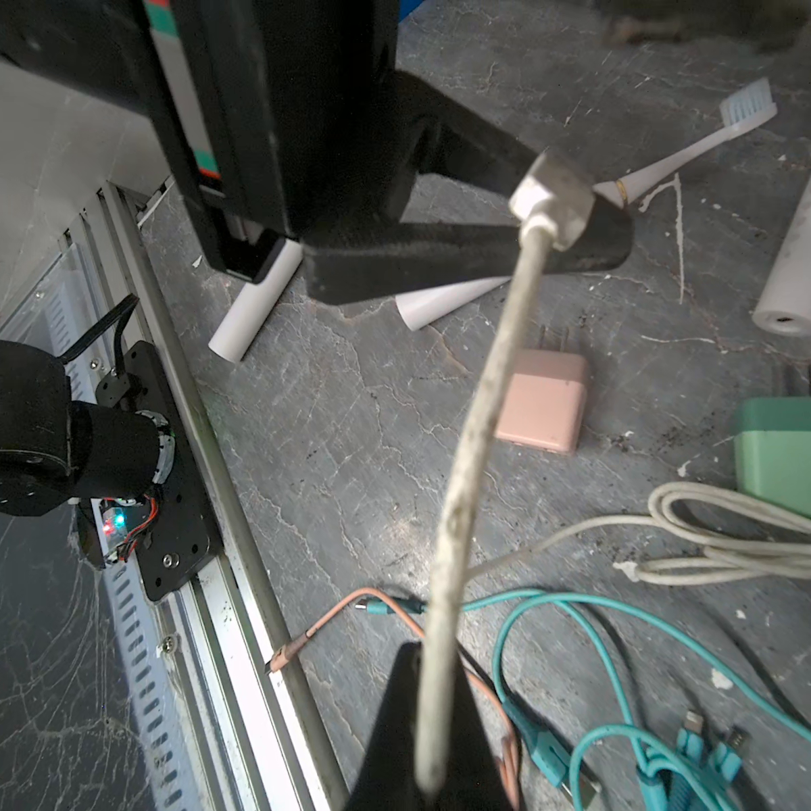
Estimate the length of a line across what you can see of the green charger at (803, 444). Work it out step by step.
True span ≈ 4.4 cm
Edge pixels: (802, 397), (805, 515)
Span in the image = √((805 − 802)² + (515 − 397)²) = 118 px
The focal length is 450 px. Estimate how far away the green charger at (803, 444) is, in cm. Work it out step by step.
Depth = focal length × true span ÷ span in the image = 450 × 4.4 ÷ 118 = 16.8 cm
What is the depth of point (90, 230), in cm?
48.5
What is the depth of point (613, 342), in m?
0.24
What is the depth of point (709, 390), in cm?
21.9
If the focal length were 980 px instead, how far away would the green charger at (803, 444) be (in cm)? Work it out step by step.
Depth = focal length × true span ÷ span in the image = 980 × 4.4 ÷ 118 = 36.5 cm
